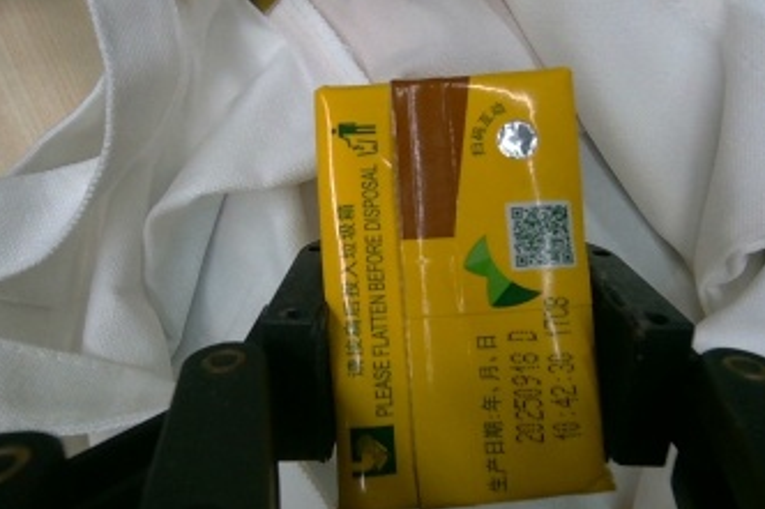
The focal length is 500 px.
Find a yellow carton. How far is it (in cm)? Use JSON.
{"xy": [452, 196], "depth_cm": 7.1}
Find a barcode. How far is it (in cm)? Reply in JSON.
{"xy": [540, 219], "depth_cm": 7.1}
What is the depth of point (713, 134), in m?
0.158
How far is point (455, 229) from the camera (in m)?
0.070
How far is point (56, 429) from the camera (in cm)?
11.8
